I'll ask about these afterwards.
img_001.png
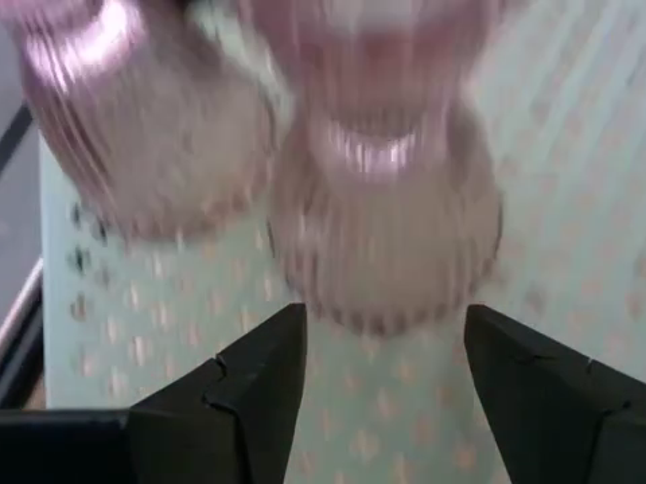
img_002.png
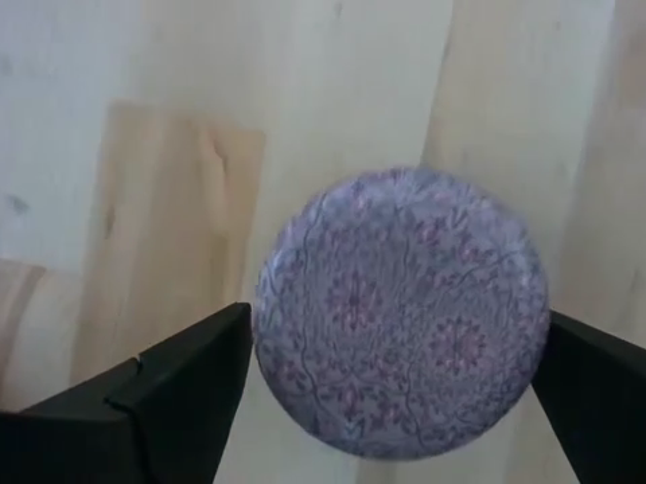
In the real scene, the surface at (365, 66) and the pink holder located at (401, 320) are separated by 0.07 m, point to point.
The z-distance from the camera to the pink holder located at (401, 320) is 0.08 m.
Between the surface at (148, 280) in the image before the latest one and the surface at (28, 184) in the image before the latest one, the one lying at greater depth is the surface at (28, 184) in the image before the latest one.
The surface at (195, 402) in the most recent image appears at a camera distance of 0.08 m.
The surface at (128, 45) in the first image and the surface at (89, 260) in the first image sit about 0.07 m from each other.
